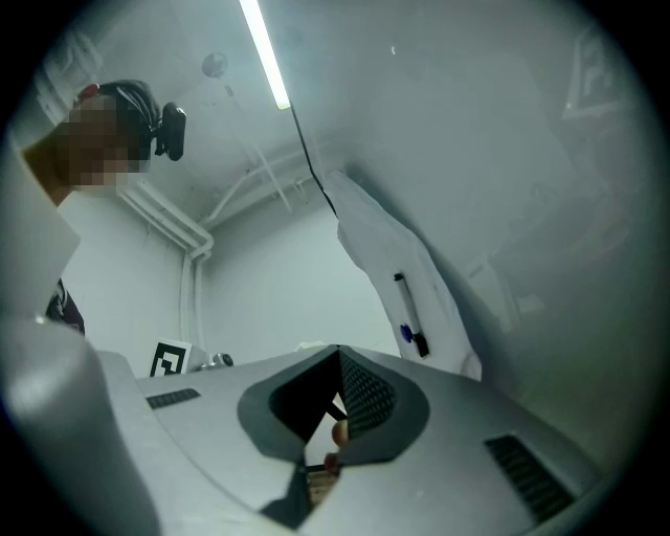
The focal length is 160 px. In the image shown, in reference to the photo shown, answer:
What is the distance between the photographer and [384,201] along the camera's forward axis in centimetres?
12.6

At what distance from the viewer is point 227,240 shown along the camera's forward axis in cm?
201.8

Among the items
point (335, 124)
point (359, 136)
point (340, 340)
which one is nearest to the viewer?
point (359, 136)

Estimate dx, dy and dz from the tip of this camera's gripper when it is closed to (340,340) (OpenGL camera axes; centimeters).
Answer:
(3.0, -56.4, -120.7)

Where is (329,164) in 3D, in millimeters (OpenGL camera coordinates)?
(-15, 176, -237)

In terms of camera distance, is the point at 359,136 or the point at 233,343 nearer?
the point at 359,136

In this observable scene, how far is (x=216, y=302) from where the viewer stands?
5.299 feet

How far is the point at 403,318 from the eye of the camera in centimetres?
20.9

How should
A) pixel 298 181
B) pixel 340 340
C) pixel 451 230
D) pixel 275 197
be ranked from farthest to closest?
1. pixel 275 197
2. pixel 298 181
3. pixel 340 340
4. pixel 451 230

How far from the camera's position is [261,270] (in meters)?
1.73

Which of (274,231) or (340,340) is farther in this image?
(274,231)

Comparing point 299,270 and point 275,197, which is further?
point 275,197

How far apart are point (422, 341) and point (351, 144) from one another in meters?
0.23

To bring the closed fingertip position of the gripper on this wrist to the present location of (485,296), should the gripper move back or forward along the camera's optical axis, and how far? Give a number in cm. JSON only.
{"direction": "back", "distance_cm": 4.5}

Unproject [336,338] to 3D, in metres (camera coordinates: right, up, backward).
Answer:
(-0.014, -0.603, -1.327)

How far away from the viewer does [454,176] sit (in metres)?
0.05

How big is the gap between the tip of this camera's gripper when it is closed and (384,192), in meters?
0.12

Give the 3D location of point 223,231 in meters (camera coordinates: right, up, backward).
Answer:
(-1.771, 0.591, -2.106)

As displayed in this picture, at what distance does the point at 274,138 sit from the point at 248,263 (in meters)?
1.65

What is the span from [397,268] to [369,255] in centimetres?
7.8

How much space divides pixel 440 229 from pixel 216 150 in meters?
2.53

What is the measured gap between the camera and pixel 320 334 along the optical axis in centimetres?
135.5

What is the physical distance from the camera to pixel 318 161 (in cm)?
30.3

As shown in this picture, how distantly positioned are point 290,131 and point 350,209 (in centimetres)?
232.5

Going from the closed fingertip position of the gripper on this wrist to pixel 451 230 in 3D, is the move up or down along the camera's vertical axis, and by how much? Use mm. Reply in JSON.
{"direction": "up", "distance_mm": 73}

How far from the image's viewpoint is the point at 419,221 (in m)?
0.09

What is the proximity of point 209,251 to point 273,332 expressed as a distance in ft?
4.55
